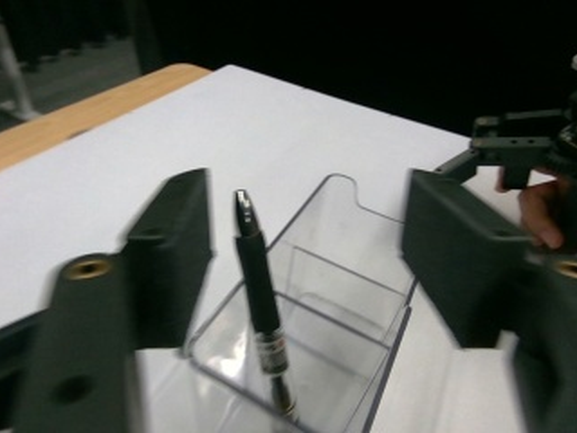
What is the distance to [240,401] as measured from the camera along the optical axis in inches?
4.67

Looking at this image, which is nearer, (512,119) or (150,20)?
(512,119)

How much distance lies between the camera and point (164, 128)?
42.6 centimetres

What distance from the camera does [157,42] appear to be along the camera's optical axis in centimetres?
134.0

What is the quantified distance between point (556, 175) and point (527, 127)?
0.040m

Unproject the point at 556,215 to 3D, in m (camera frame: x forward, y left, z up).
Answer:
(0.295, -0.200, 0.001)

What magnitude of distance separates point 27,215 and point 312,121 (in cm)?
30.7

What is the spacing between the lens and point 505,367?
0.249 m

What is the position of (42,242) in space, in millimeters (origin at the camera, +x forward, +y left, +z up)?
(287, 184, -20)

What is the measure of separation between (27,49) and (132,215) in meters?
2.175

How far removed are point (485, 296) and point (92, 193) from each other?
331 millimetres

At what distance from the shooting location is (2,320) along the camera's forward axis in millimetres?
236

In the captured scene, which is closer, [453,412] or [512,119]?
[453,412]

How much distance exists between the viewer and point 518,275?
0.257 feet

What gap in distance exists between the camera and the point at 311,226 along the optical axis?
198mm

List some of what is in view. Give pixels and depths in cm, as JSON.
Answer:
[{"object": "black pen", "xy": [258, 278], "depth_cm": 14.3}]

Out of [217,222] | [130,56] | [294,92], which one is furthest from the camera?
[130,56]

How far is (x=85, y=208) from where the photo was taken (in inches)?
12.59
